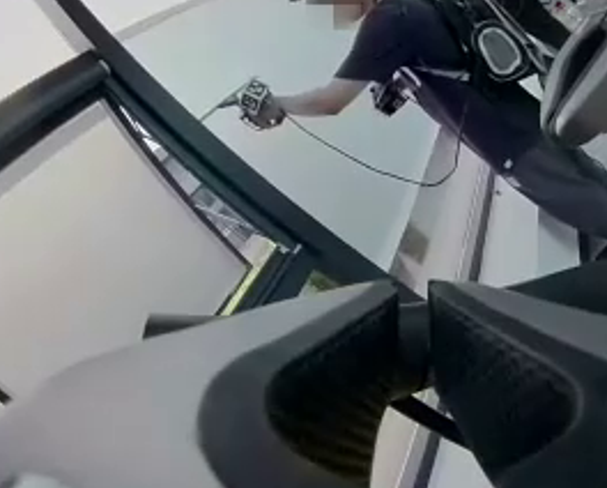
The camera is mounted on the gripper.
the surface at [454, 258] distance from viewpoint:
1.4 m
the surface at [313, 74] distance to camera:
1.4 m
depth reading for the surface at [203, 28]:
1.2 m
